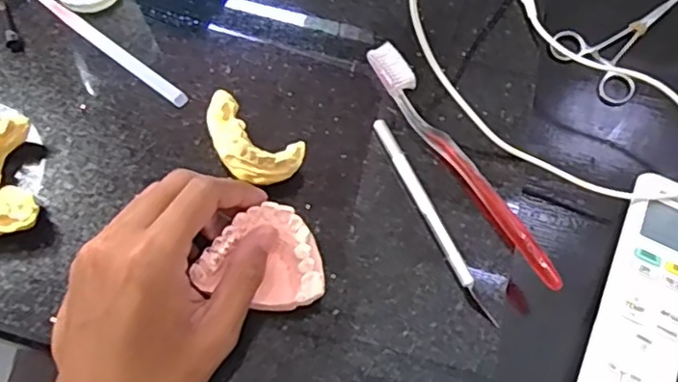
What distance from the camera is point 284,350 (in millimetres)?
333

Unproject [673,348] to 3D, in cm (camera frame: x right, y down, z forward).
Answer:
(18.4, 8.6, 34.2)

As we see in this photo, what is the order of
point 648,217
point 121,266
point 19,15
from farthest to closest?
point 19,15
point 648,217
point 121,266

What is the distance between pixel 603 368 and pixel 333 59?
0.824 feet

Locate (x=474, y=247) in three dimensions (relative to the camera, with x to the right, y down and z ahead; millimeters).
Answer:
(80, 33, 363)

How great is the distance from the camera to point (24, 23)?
415 millimetres

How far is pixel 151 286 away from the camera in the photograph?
0.920ft

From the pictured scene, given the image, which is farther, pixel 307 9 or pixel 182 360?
pixel 307 9

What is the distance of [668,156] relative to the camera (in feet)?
1.405

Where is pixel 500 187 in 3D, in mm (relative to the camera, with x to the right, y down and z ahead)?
(100, -3, 380)

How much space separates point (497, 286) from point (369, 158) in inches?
4.24

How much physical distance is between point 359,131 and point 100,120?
16.4 centimetres

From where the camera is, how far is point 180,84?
40.3cm

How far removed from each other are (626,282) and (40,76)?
0.386m

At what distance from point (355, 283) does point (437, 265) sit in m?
0.049

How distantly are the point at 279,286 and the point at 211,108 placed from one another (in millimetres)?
117

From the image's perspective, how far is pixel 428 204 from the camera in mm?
371

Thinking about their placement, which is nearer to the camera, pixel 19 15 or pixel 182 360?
pixel 182 360

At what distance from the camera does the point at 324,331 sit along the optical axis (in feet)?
1.111

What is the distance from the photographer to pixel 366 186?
1.241 ft

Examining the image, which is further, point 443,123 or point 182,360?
point 443,123

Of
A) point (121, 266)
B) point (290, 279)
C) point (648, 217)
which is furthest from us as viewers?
point (648, 217)

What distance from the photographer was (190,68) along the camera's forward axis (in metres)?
0.408
